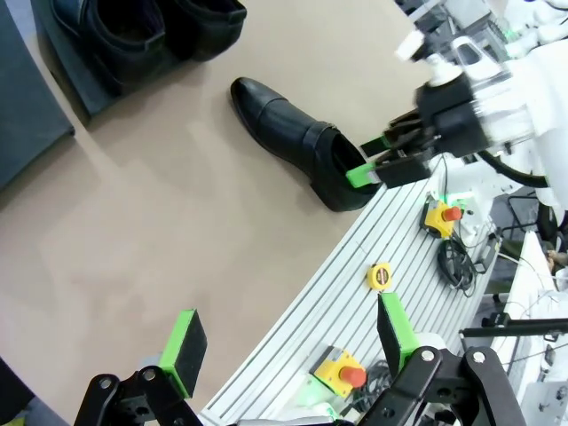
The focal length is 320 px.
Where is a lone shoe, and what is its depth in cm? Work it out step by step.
Position in the image: (297, 143)
Edge pixels: (236, 79), (368, 201)
Size in the image = √((368 - 236)² + (201 - 79)²) = 180 px
Physical size ≈ 27.2 cm
Distance from the camera = focal length · physical size / size in the image = 320 · 27.2 / 180 = 48.4 cm
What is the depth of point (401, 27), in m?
0.763
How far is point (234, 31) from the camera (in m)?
0.337
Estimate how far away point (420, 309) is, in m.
0.784
